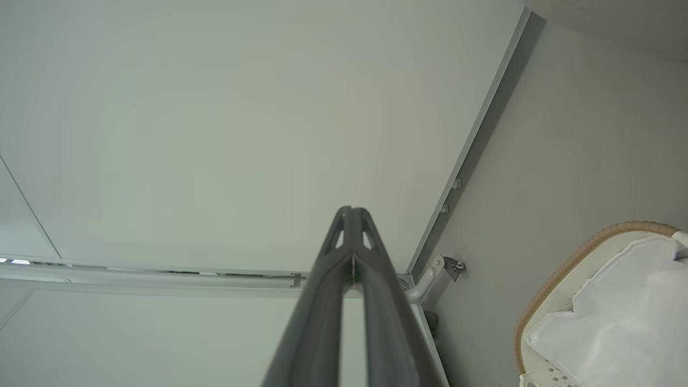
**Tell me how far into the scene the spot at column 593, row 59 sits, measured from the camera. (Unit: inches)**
16.9 inches.

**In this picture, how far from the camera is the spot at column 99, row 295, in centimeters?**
65.0 centimeters.

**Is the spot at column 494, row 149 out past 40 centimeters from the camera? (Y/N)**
Y.

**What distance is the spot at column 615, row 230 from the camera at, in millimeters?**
274 millimeters.

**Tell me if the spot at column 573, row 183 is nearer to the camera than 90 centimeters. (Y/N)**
Y.

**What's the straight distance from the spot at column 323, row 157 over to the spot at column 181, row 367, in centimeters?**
57.5 centimeters.

